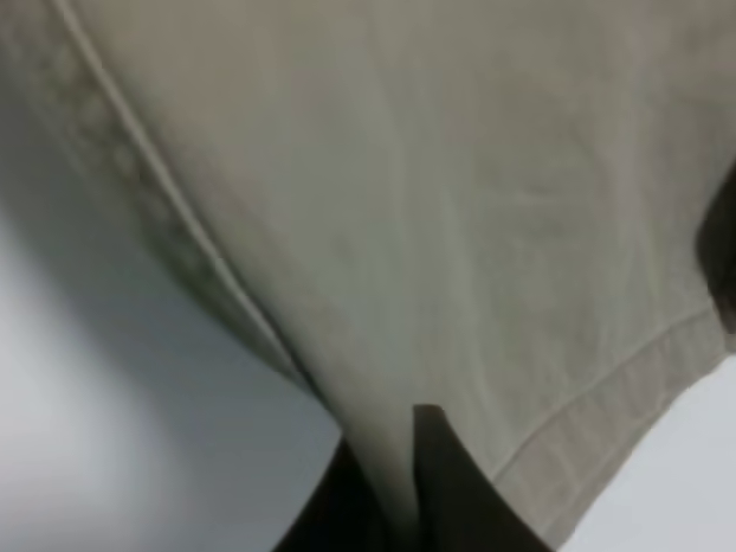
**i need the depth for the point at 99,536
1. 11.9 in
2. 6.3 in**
2

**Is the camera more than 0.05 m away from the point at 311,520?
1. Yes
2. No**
1

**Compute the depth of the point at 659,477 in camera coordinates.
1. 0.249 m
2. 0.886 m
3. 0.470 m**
1

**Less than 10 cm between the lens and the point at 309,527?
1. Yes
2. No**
1

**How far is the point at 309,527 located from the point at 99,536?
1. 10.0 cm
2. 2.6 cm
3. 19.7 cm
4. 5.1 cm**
1

